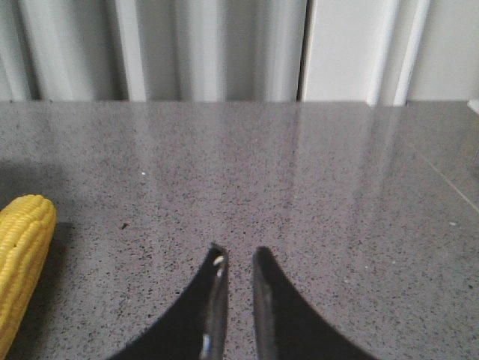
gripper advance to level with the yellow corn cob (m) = 0.151
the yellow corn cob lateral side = left
